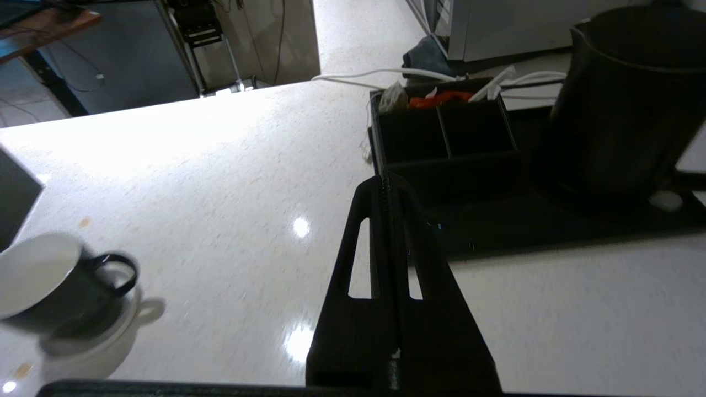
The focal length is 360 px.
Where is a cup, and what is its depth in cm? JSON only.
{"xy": [57, 294], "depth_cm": 31.1}
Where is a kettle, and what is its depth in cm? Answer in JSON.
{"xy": [629, 112], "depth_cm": 31.1}
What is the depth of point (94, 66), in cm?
151.9
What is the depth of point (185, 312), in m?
0.384
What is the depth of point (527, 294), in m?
0.347
